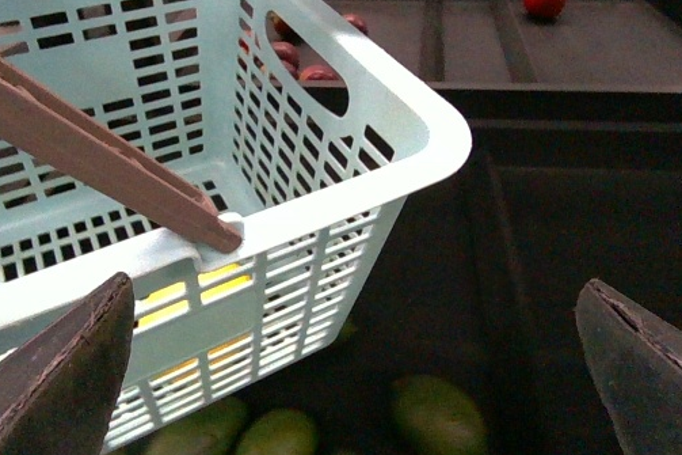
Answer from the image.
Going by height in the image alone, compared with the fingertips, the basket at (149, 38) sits higher.
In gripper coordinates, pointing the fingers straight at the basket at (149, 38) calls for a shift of 13.3cm to the left and 4.7cm down.
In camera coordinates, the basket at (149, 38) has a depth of 41.5cm.
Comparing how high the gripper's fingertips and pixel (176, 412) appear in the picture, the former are higher.
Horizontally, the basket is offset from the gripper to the left.
